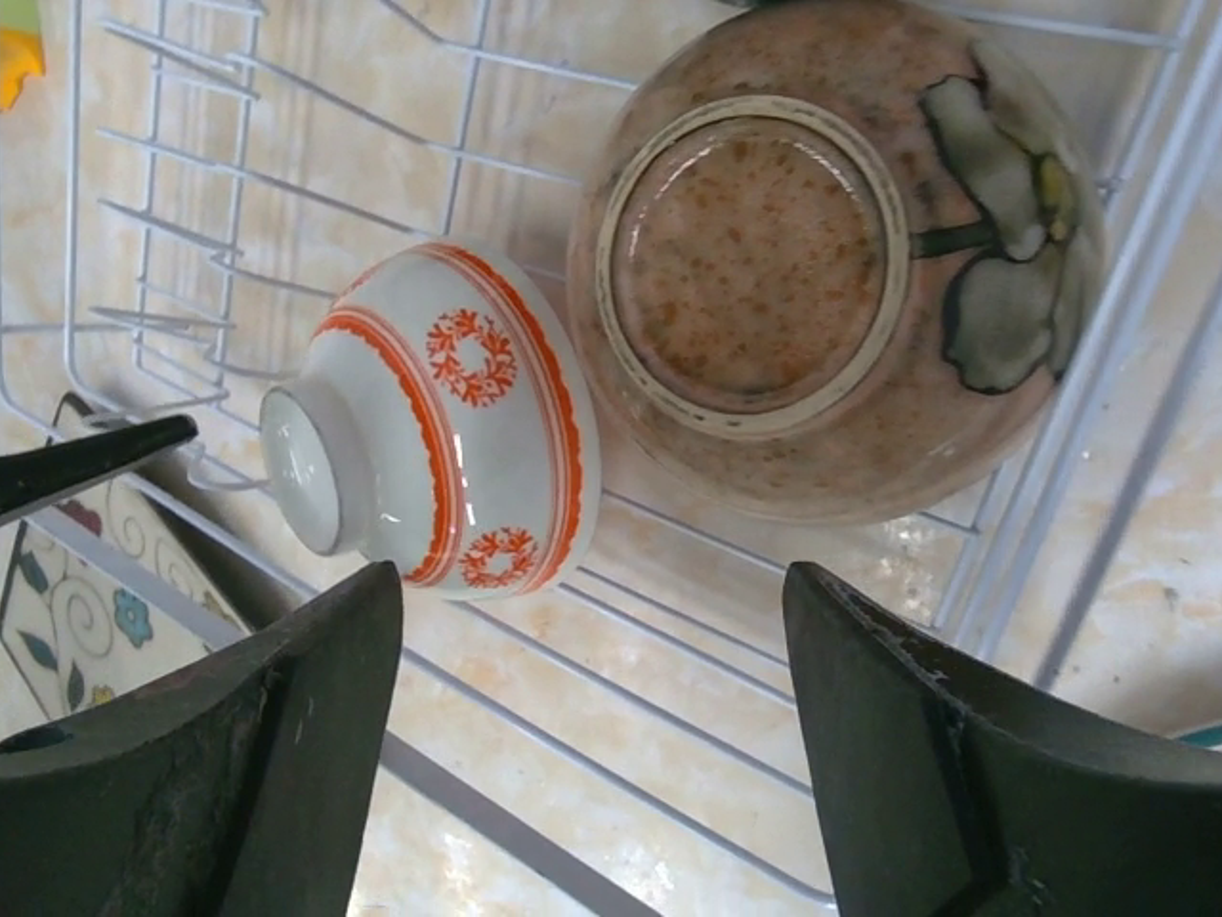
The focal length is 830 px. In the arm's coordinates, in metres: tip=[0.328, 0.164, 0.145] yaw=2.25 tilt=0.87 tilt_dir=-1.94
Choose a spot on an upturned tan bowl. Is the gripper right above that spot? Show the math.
Upturned tan bowl: pixel (837, 249)
Where the gripper would land: (723, 518)
Error right in the image ≈ 0.031 m
Error up in the image ≈ 0.060 m
Image right, in the arm's axes = (cos(yaw), sin(yaw)) = (cos(2.25), sin(2.25)) = (-0.628, 0.778)
Image up, in the arm's axes = (-sin(yaw), cos(yaw)) = (-0.778, -0.628)
Move = error right × image right + error up × image up = 0.031 × (-0.628, 0.778) + 0.060 × (-0.778, -0.628) = (-0.066, -0.014) m
Target = tip + move = (0.328, 0.164) + (-0.066, -0.014) = (0.262, 0.150) m
Length of the move = √((-0.066)² + (-0.014)²) = 0.067 m
Lined up (within 0.02 m)? 0.067 ≥ 0.02, so no
